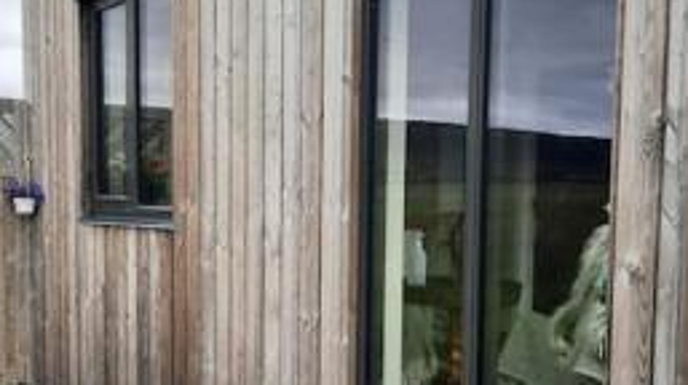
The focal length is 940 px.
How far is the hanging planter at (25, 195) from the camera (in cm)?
580.1
